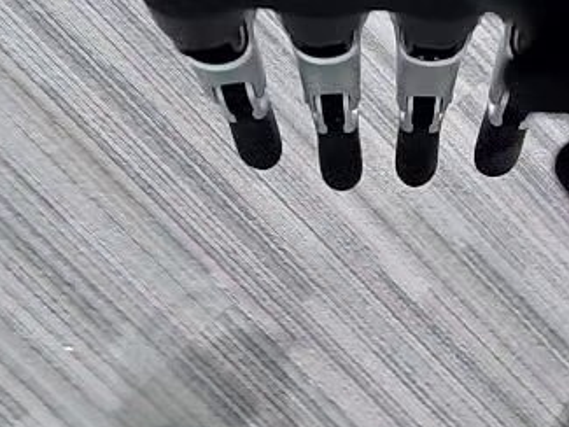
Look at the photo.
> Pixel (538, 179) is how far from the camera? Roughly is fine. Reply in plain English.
Seen from the camera, pixel (538, 179) lies at a depth of 26 in.
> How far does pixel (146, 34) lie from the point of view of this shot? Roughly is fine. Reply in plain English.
From the lens, pixel (146, 34) is about 26 in away.
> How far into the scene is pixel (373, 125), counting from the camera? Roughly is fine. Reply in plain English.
Pixel (373, 125) appears at a camera distance of 26 in.
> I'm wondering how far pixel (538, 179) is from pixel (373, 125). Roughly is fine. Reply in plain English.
The Euclidean distance from pixel (373, 125) to pixel (538, 179) measures 9 in.
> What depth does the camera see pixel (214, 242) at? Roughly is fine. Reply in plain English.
From the lens, pixel (214, 242) is about 23 in away.
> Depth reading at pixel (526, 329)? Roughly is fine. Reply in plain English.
Looking through the camera, pixel (526, 329) is about 23 in away.
